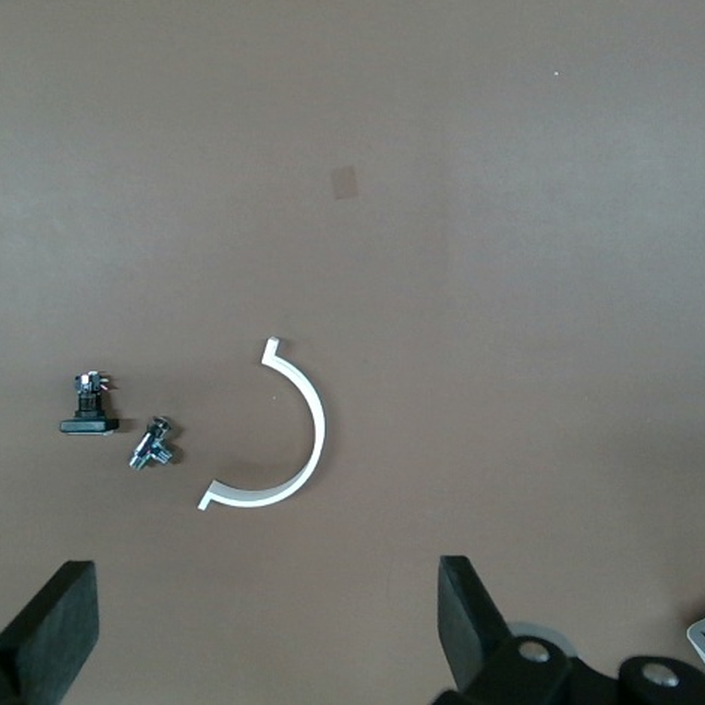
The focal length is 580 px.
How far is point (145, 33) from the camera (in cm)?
55.2
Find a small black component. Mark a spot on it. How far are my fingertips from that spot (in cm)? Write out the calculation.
Where the fingertips would meet: at (270, 571), depth ≈ 16.4 cm
Small black component: at (90, 421), depth ≈ 59.1 cm
Ahead = object depth − fingertip depth = 59.1 − 16.4 = 42.7 cm
Right of the fingertips ≈ -21.1 cm
Down from the fingertips ≈ 0.8 cm
Straight-line distance = √(ahead² + right² + down²) = √(42.7² + (-21.1)² + 0.8²) = 47.6 cm
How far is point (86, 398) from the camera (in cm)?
59.6
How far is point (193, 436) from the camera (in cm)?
60.8
